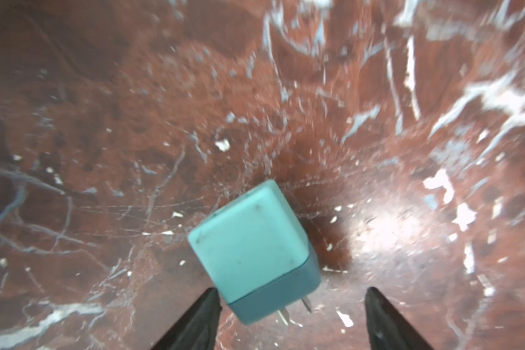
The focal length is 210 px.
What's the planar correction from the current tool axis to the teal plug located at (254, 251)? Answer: 1.4 cm left, then 2.9 cm up
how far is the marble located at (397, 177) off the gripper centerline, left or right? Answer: 5.3 cm right
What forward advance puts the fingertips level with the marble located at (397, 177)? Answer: 3.1 cm
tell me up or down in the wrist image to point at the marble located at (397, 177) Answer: up
